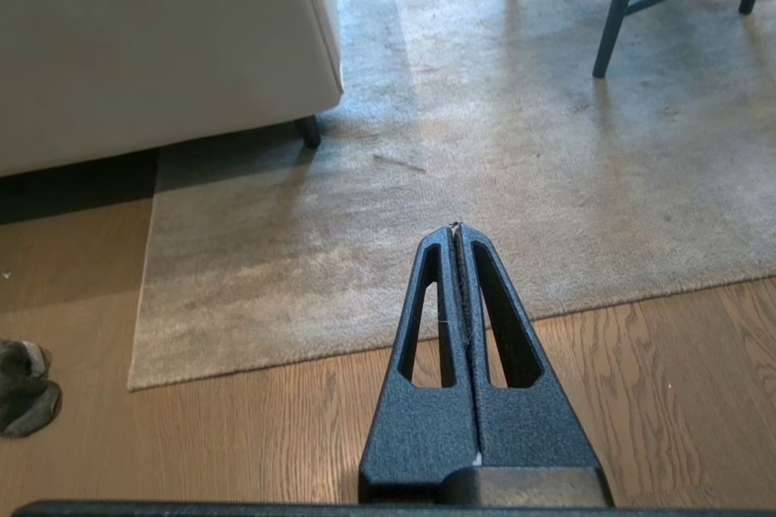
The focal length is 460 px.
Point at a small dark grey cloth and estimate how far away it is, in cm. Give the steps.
Location: (16, 388)
Edge pixels: (9, 438), (29, 342)
Apparent span = √((29 - 9)² + (438 - 342)²) = 98 px
Actual span ≈ 15.4 cm
Depth = focal length × actual span / apparent span = 460 × 15.4 / 98 = 72.3 cm
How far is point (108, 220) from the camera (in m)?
0.939
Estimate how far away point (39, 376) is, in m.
0.800
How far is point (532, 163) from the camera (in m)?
0.887
